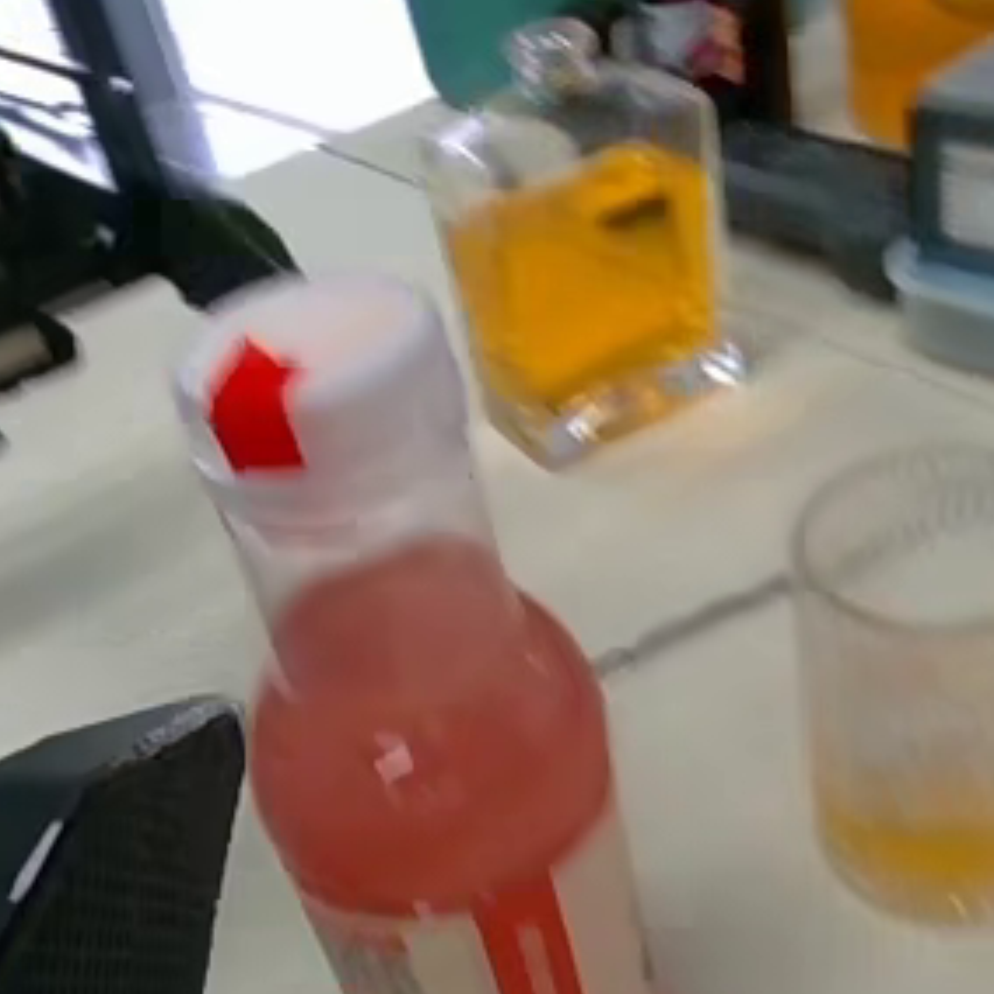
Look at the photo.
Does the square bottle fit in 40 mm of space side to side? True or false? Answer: false
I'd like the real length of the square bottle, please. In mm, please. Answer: approx. 143 mm
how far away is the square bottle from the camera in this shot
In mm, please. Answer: approx. 474 mm
